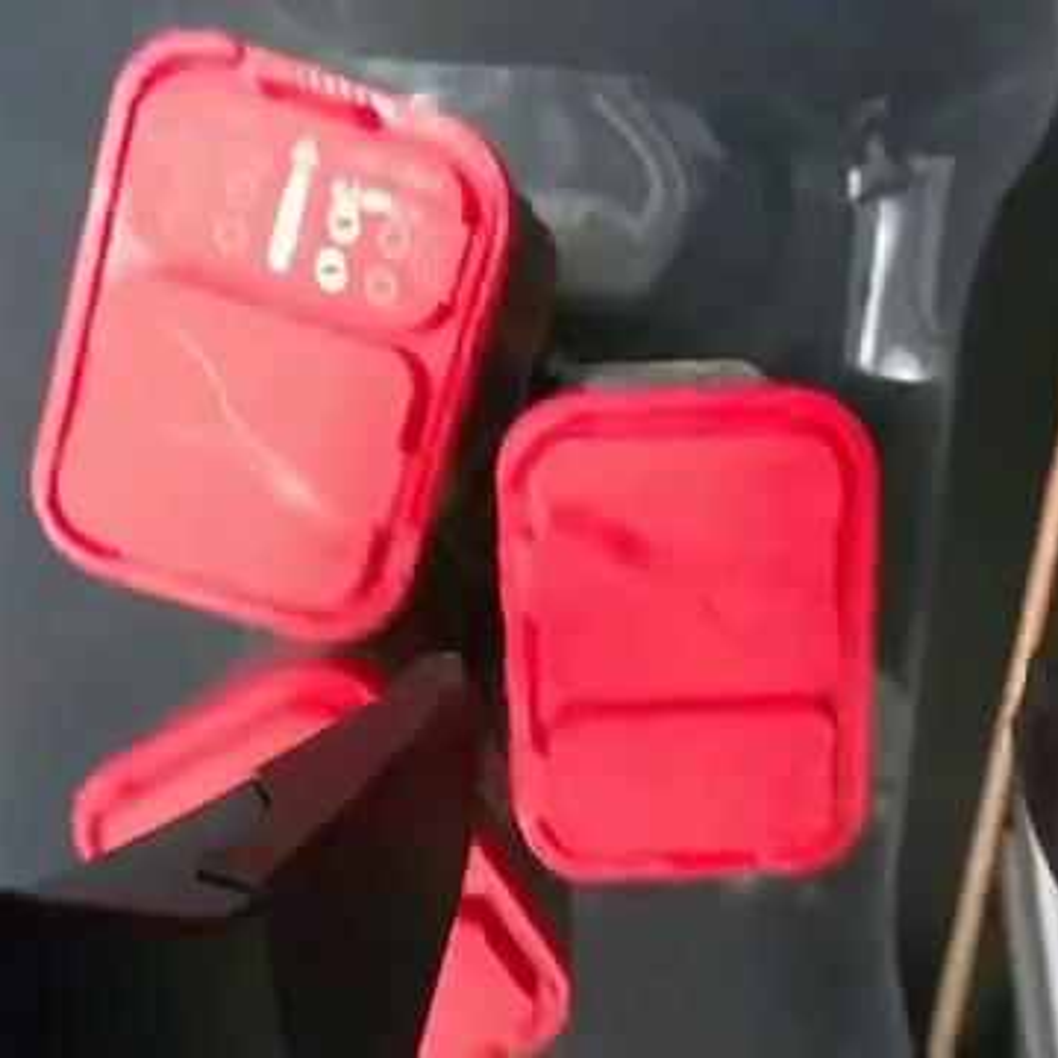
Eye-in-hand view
From where the picture was taken, the red boxy spice container at (307, 239) is about 0.116 m away.
Taking depth into account, the red boxy spice container at (307, 239) and the red box at (686, 495) are 0.056 m apart.
In reality, the red boxy spice container at (307, 239) is 0.050 m wide.
For the red box at (686, 495), the width is 0.047 m.
